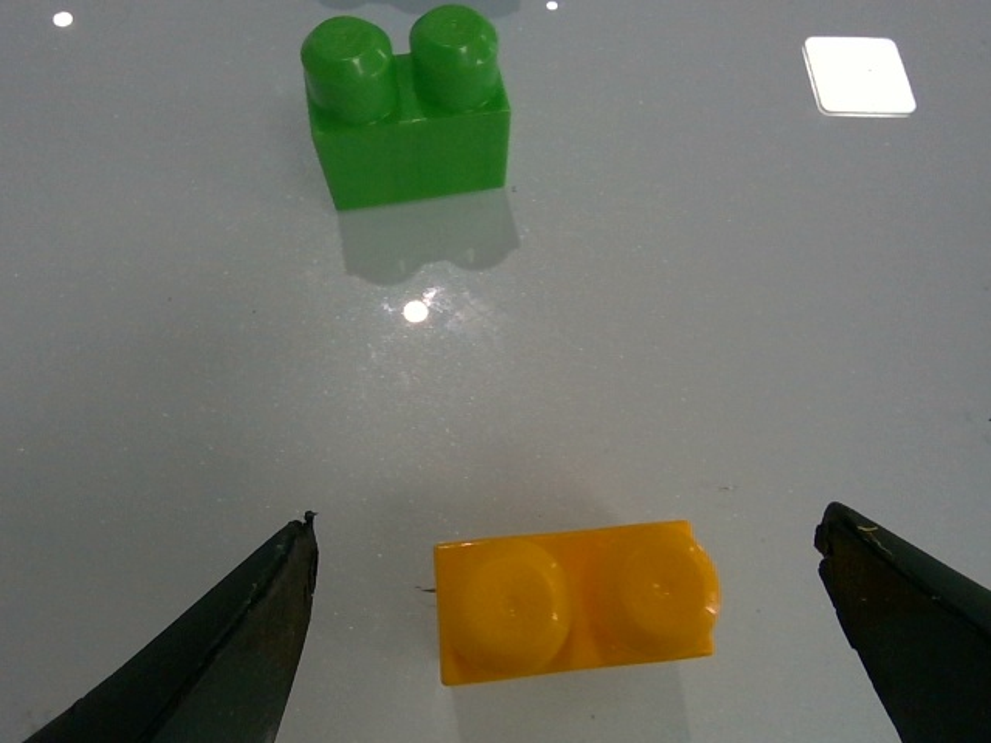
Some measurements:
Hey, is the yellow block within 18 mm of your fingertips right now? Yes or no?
No

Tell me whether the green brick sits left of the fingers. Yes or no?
Yes

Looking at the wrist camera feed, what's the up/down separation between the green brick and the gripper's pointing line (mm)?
Up: 46 mm

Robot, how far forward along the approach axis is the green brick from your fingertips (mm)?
133 mm

